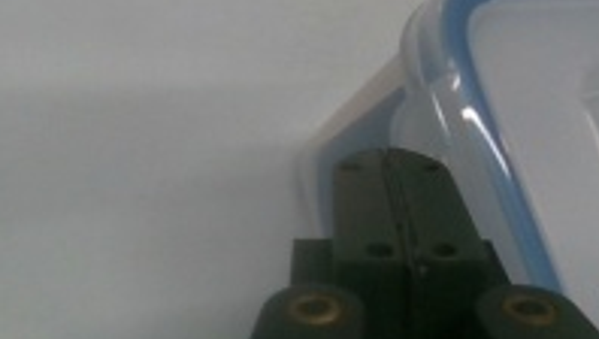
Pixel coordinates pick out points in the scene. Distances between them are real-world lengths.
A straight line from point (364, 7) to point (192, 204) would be 0.084 meters long.
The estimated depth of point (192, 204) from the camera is 0.155 meters.
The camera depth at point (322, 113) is 0.179 meters.
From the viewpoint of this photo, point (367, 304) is 0.081 meters away.
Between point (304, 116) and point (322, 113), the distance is 0.006 meters.
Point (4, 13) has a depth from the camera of 0.151 meters.
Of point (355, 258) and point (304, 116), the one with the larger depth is point (304, 116).
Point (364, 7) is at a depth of 0.198 meters.
